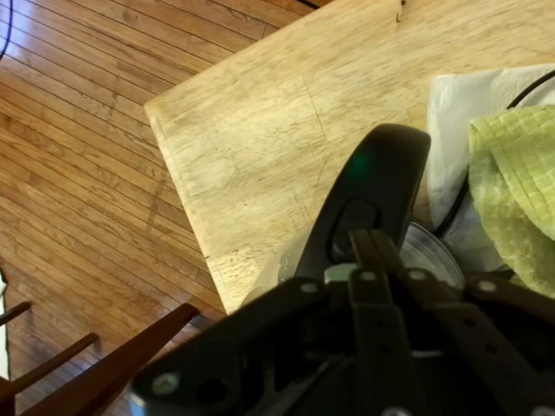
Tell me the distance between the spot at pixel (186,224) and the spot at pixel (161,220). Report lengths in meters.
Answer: 0.11
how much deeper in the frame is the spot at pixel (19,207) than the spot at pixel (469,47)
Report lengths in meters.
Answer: 1.54
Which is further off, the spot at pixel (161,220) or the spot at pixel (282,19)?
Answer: spot at pixel (161,220)
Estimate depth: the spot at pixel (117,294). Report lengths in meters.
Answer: 1.75
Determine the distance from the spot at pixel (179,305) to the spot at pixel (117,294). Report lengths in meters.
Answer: 0.30
